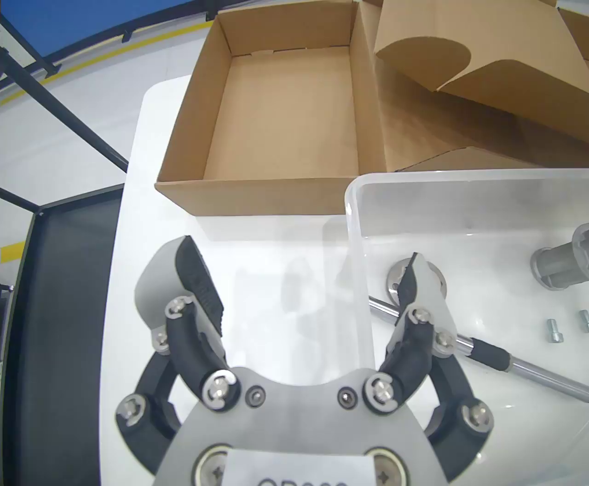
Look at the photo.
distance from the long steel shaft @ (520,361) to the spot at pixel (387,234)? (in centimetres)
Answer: roughly 17.1 cm
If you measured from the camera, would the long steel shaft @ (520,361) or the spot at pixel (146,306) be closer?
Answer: The spot at pixel (146,306) is nearer.
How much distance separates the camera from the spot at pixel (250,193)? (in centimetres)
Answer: Around 22.1 cm.
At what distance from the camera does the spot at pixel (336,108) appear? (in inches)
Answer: Around 12.0 in.
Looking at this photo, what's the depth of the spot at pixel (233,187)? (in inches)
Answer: I'd say 8.4 in.
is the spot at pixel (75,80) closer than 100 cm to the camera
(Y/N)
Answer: N.
